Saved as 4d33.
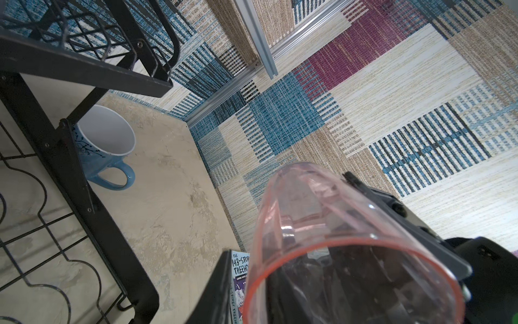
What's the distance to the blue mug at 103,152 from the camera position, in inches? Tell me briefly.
Depth: 9.5 inches.
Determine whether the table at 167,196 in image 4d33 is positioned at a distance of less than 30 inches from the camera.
Yes
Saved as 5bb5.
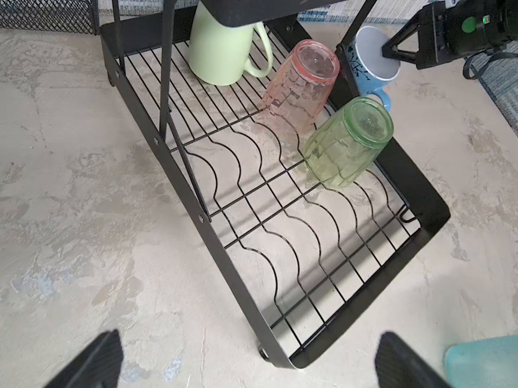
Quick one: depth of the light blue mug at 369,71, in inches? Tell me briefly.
Estimated at 16.0 inches.
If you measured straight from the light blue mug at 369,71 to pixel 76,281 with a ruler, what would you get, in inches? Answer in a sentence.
They're about 16.6 inches apart.
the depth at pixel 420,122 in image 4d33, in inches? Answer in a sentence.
It's about 19.8 inches away.
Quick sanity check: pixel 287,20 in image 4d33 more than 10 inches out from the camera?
Yes
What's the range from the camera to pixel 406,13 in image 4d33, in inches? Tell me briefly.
Depth: 20.8 inches.
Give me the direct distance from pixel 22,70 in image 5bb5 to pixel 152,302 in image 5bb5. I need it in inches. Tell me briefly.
Straight line: 12.5 inches.
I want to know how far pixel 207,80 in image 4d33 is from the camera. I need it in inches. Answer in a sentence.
I'd say 25.0 inches.
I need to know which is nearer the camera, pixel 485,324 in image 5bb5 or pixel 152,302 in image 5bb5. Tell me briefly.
Looks like pixel 152,302 in image 5bb5.
